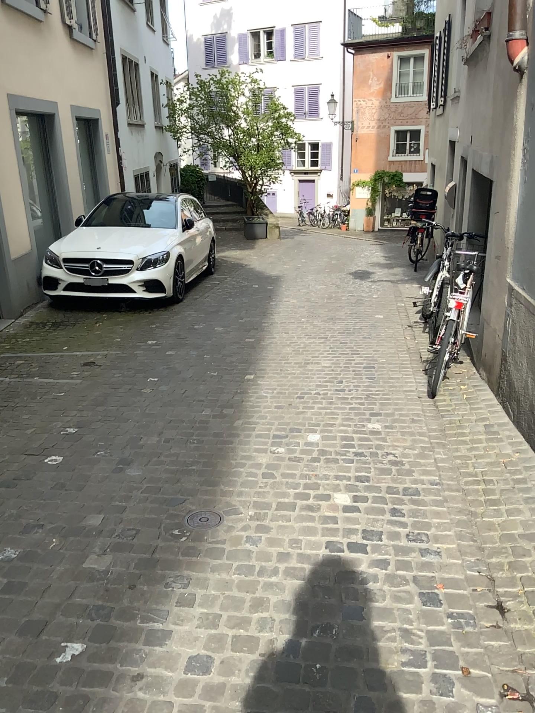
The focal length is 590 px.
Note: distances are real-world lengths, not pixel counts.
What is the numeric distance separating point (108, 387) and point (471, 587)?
123 inches

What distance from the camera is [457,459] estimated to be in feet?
10.8

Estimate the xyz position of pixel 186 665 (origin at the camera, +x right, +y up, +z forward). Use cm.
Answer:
(-26, -103, 193)

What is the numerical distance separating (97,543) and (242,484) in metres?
0.81

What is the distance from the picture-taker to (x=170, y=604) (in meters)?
2.22

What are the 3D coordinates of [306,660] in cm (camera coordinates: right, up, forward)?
(13, -102, 195)

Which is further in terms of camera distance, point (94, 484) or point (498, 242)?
point (498, 242)

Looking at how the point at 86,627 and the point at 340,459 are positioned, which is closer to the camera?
the point at 86,627

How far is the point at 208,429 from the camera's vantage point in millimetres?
3793

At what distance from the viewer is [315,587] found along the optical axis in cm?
230

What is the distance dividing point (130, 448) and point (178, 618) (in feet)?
5.01

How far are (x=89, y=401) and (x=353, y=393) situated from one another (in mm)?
1935

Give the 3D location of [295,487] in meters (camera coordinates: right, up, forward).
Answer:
(0.15, -0.72, 3.06)

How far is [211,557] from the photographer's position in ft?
8.20

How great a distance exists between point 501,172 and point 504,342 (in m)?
1.16

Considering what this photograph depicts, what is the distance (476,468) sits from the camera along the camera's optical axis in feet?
10.5

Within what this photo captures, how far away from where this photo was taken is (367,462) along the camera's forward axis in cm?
331

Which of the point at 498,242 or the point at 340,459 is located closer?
the point at 340,459

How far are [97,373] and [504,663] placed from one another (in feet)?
12.4

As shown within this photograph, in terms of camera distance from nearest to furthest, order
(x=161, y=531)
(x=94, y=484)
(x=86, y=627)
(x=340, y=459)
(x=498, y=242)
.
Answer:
1. (x=86, y=627)
2. (x=161, y=531)
3. (x=94, y=484)
4. (x=340, y=459)
5. (x=498, y=242)

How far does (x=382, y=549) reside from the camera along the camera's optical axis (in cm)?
253

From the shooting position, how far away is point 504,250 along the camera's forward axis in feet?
13.1

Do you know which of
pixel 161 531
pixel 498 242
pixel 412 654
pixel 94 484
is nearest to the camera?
pixel 412 654
